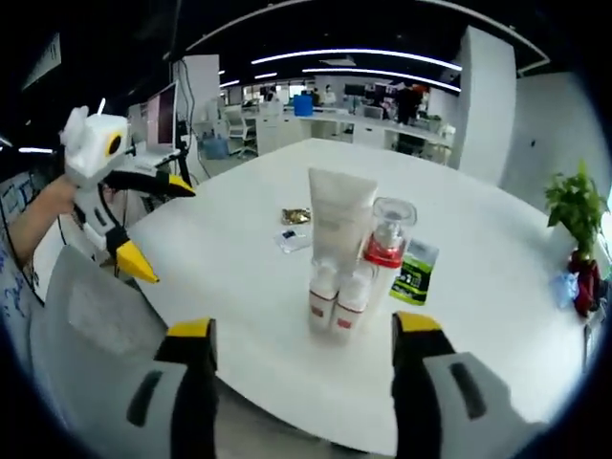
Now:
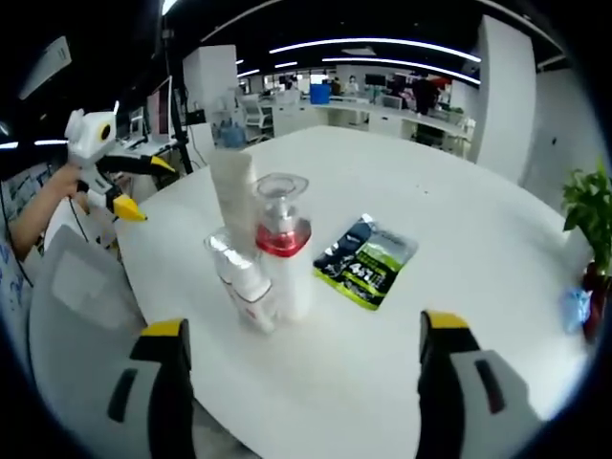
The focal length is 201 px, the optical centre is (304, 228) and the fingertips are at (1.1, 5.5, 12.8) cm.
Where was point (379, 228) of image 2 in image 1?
[405, 237]
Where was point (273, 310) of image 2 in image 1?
[360, 318]
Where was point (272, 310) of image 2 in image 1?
[361, 318]
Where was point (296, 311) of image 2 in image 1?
[374, 317]
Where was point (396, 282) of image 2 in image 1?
[431, 282]
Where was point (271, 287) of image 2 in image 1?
[370, 297]
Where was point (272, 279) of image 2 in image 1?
[371, 290]
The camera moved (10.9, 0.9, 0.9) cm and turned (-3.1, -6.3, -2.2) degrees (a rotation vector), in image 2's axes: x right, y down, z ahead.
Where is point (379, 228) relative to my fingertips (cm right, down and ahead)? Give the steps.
In image 1: (405, 237)
Lens distortion: too large to triangulate
Depth by eye ≈ 34.1 cm
Right of the camera ≈ 13.4 cm
Down from the camera ≈ 0.0 cm
Offset = (right, down, depth) - fingertips = (13.4, 0.0, 34.1) - (1.1, 5.5, 12.8) = (12.3, -5.5, 21.3) cm
If I closed now, would that point be between the fingertips? no
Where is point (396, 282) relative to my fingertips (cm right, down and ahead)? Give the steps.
In image 1: (431, 282)
Lens distortion: too large to triangulate
Depth by eye ≈ 25.1 cm
Right of the camera ≈ 12.9 cm
Down from the camera ≈ 7.6 cm
Offset = (right, down, depth) - fingertips = (12.9, 7.6, 25.1) - (1.1, 5.5, 12.8) = (11.8, 2.1, 12.3) cm
If I closed now, would that point be between the fingertips? no
